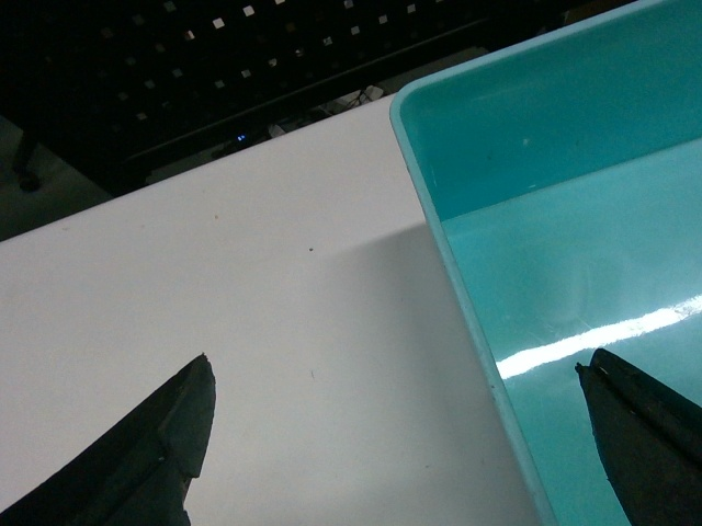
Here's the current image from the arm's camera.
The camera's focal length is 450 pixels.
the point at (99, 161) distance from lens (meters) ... 0.61
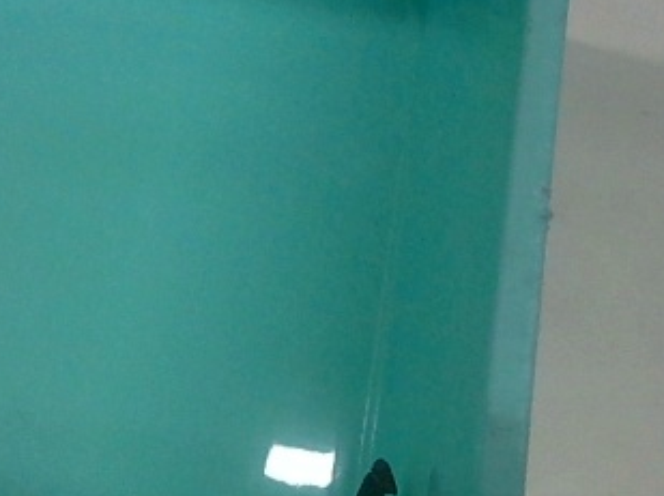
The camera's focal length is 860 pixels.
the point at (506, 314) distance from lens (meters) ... 0.07
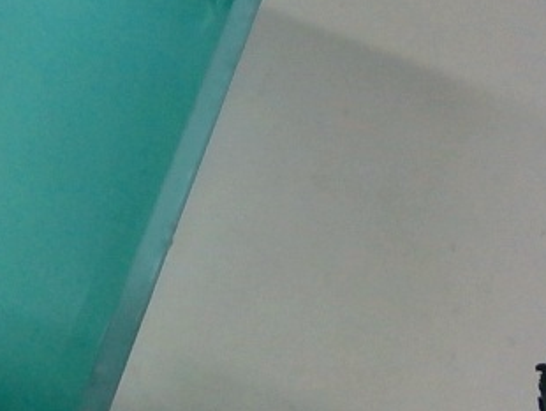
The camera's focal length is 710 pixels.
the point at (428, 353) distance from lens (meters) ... 0.20
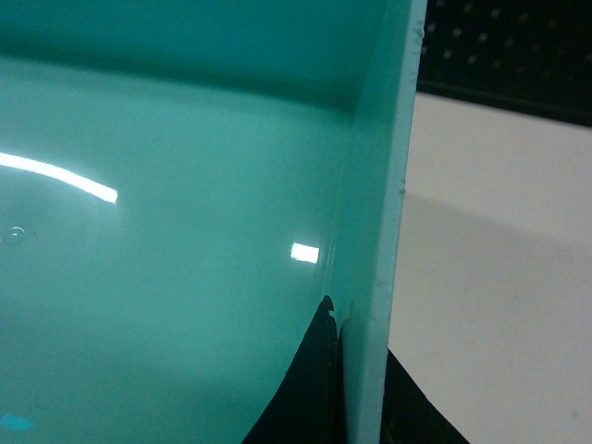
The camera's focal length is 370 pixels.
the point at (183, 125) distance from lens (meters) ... 0.18
